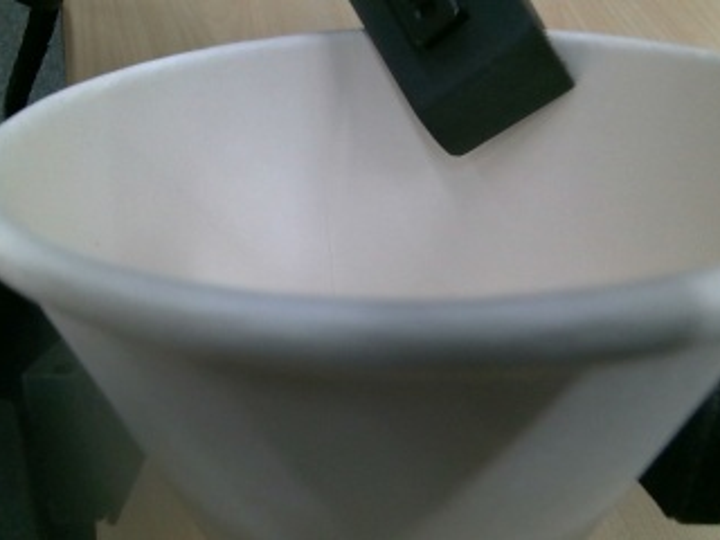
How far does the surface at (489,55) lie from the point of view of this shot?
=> about 8.1 centimetres
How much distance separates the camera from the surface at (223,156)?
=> about 9.1 centimetres
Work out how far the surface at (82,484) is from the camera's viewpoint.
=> about 6.5 centimetres
